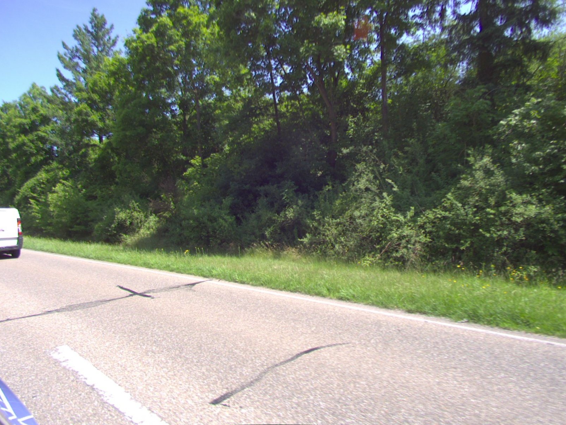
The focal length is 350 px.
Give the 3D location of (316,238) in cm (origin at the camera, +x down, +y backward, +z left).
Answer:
(83, -1165, -110)

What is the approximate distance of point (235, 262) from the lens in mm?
10270

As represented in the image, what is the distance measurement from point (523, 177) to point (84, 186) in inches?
1148

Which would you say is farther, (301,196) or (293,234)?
(301,196)

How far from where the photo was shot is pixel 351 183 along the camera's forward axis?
13.0 m

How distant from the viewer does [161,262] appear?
10168 mm

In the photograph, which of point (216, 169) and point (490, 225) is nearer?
point (490, 225)

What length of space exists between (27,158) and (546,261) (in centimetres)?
4500

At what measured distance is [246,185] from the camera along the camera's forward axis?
629 inches

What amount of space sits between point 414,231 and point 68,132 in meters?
34.6

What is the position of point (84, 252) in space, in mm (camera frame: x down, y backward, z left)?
(1515, -13651, 7761)

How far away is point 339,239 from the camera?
11465 mm

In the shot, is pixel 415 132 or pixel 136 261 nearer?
pixel 136 261

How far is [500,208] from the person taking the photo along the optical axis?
9.18m

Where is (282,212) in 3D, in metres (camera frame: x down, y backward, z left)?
(0.00, -12.75, 0.03)

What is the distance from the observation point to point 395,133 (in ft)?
43.8

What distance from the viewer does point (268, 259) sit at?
11.9m

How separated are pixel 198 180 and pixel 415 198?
504 inches

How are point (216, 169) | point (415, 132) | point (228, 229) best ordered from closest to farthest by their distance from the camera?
point (415, 132)
point (228, 229)
point (216, 169)

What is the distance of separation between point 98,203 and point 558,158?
25587 millimetres

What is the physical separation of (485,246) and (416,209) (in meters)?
2.16

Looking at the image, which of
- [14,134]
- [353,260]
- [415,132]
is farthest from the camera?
[14,134]

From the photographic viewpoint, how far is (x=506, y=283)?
7090mm
